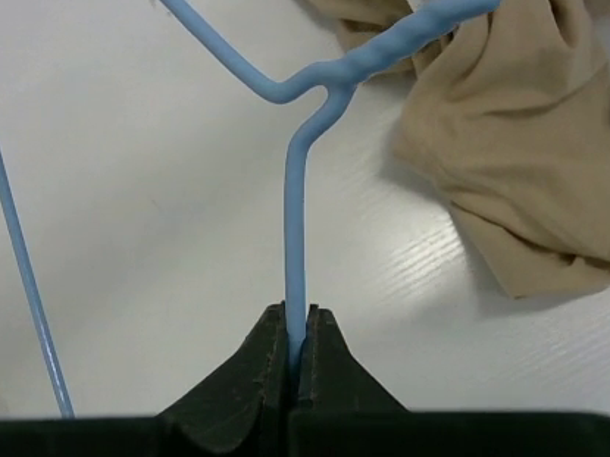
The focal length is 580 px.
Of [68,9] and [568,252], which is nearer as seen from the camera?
[568,252]

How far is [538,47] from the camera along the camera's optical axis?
12.65 inches

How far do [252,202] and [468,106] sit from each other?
0.149 meters

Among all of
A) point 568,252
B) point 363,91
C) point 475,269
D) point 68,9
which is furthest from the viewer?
point 68,9

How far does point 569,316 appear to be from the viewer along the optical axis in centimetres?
35.0

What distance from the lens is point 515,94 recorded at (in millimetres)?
337

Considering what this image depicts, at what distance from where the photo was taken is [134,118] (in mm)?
402

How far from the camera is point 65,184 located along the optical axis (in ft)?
1.300

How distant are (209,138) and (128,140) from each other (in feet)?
0.183

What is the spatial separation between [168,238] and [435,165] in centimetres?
17.8

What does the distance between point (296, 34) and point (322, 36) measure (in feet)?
0.061

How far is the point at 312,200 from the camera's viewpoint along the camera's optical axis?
379mm

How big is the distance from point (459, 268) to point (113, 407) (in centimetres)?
23.5

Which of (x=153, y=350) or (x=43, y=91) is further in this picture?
(x=43, y=91)

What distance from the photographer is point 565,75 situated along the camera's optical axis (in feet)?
1.083

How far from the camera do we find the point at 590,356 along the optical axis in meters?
0.343

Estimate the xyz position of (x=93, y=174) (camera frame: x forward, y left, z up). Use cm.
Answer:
(39.6, 14.3, 3.7)

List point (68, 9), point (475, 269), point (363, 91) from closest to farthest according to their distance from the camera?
1. point (475, 269)
2. point (363, 91)
3. point (68, 9)

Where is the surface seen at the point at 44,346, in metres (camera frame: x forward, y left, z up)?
(0.372, 0.167, -0.076)

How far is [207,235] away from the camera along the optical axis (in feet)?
1.247

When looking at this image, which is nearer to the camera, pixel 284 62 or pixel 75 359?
pixel 75 359

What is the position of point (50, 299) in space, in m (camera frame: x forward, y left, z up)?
(0.380, 0.166, -0.046)

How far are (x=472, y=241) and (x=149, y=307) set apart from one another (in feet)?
0.695
